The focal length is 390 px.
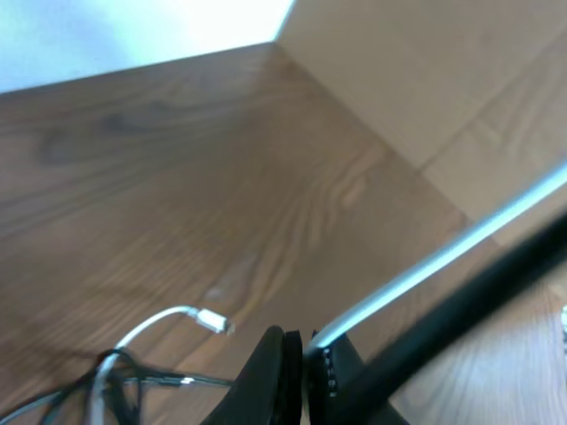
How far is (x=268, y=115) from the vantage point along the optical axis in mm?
641

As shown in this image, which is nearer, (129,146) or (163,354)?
(163,354)

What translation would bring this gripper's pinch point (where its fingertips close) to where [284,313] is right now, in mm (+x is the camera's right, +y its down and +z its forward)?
(-3, 75, 321)

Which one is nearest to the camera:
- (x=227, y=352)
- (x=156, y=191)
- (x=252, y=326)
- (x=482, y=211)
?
(x=227, y=352)

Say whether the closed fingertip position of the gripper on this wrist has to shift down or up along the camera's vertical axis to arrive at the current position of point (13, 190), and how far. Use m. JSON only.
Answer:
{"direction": "up", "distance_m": 0.054}

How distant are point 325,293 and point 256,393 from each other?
408 millimetres

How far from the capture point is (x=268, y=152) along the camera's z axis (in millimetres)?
577

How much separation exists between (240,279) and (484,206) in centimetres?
56.3

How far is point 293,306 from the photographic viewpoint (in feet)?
1.40

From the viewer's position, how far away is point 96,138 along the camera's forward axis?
440 mm

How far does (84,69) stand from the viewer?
48.1 cm

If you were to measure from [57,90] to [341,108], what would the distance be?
0.51 metres

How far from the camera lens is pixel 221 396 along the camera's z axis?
334 millimetres

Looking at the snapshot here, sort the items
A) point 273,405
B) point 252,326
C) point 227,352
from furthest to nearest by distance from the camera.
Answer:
point 252,326, point 227,352, point 273,405

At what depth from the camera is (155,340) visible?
0.34 m

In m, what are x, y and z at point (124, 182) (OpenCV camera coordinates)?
(-0.170, -0.032, 0.422)

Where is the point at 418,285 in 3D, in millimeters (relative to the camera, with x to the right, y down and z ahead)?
(200, 108, 557)

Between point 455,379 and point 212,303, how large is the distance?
0.33 metres

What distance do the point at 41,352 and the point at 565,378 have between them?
72.3 cm

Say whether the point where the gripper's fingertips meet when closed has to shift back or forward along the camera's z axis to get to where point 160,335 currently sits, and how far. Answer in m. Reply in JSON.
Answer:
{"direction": "forward", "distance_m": 0.246}

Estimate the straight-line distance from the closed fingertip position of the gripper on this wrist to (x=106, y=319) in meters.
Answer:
0.28

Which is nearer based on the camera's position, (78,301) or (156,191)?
(78,301)

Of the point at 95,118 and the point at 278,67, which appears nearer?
the point at 95,118

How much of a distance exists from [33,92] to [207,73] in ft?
0.86

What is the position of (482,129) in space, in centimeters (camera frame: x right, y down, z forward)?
(36.8, -15.4, 68.6)

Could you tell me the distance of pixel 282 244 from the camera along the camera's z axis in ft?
1.56

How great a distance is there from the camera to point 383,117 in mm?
773
